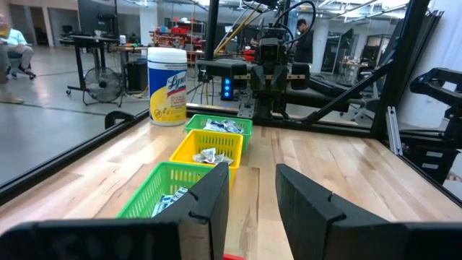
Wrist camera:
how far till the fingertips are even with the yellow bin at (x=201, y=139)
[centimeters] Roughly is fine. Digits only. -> 39
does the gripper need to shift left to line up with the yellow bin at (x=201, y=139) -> Yes
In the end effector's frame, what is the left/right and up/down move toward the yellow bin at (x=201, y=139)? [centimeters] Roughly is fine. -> left by 8, down by 14
